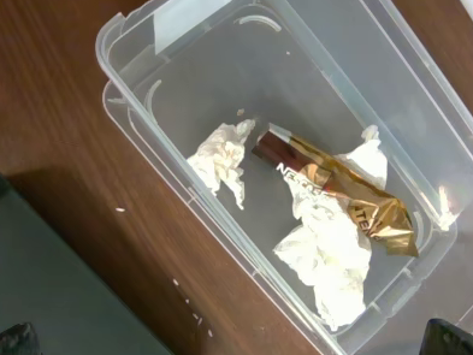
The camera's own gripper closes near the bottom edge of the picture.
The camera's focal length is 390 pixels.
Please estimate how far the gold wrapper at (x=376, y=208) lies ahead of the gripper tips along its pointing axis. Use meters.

Around 0.223 metres forward.

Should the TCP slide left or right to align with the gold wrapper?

Easy: right.

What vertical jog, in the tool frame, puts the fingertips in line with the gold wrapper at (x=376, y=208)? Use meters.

It's 0.075 metres down.

